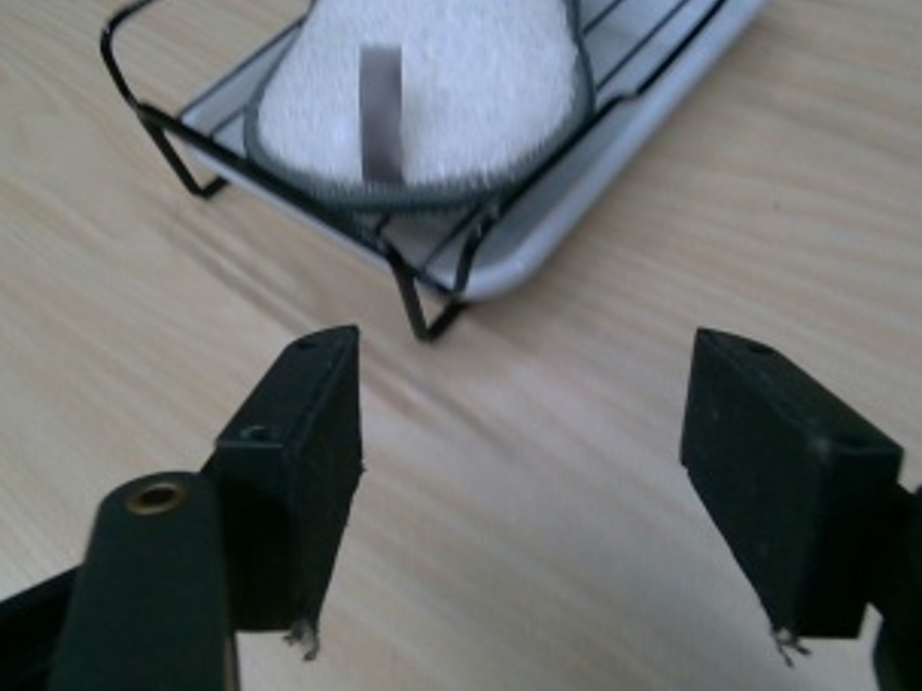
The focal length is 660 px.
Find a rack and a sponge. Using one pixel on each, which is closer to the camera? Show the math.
Rack: at (667, 10), depth ≈ 22.0 cm
Sponge: at (424, 92), depth ≈ 17.3 cm
Comparison: 17.3 < 22.0
Answer: sponge
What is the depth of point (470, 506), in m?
0.165
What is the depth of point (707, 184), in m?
0.211
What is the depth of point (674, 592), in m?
0.150
